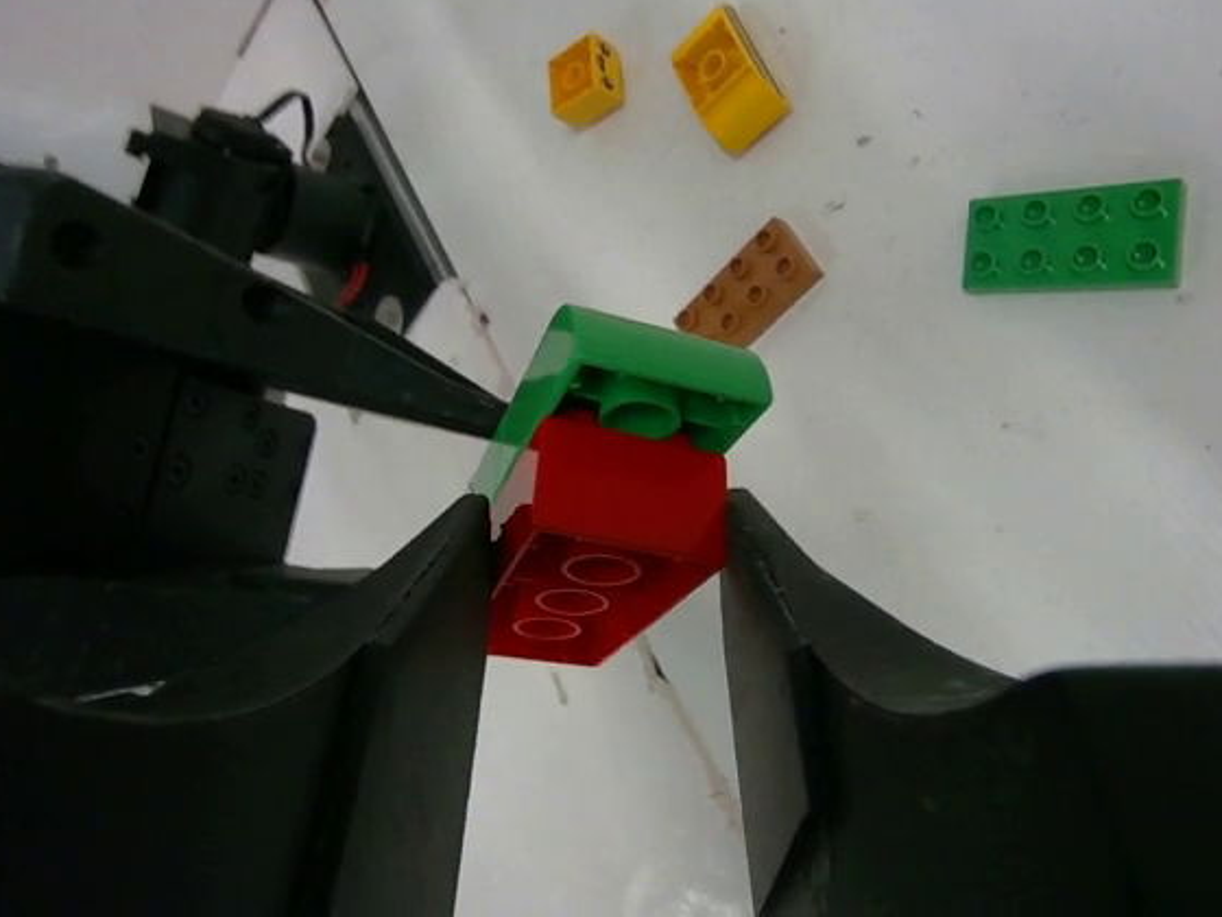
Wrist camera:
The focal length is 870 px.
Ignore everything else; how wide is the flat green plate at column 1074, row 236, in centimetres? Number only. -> 3.1
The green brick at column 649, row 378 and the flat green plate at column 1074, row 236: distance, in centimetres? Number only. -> 20.0
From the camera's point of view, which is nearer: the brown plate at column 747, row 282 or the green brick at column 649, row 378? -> green brick
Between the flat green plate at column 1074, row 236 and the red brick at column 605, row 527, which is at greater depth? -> flat green plate
